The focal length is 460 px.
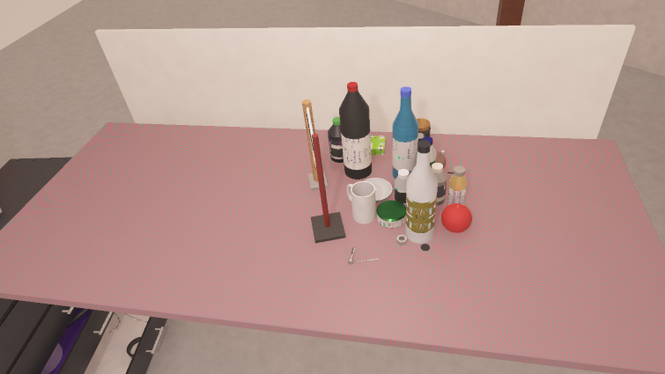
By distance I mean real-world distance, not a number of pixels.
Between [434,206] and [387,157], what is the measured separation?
0.396 m

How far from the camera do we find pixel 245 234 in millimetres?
1304

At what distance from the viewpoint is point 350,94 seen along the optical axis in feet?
4.179

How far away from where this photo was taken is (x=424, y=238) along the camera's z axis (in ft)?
3.955

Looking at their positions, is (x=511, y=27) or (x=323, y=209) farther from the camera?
(x=511, y=27)

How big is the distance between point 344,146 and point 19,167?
1.448m

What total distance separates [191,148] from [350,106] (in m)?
0.678

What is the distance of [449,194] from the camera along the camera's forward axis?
1.265 m

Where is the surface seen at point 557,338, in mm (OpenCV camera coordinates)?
(486, 327, 983)

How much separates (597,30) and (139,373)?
2133 mm

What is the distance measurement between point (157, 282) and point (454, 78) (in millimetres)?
1166

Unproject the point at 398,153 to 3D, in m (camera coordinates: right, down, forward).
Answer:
(0.196, -0.099, 1.349)

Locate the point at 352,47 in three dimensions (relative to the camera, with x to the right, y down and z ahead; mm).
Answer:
(72, -494, 1605)

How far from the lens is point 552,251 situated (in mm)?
1159

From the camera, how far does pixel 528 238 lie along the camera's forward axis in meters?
1.199

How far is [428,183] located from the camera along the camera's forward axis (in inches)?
42.97

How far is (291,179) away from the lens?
1.472m

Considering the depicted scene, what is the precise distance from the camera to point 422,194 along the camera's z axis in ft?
3.620

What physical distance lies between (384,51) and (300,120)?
45.5cm
